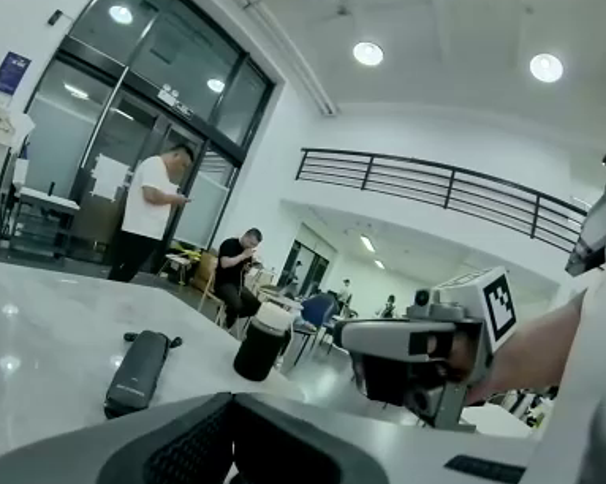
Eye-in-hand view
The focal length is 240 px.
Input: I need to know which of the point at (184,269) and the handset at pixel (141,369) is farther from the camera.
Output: the point at (184,269)
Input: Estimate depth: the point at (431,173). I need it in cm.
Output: around 363.9 cm
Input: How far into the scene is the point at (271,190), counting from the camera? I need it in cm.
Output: around 410.4 cm
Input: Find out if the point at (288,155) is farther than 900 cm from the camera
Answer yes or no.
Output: no
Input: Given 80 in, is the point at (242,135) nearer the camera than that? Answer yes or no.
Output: no
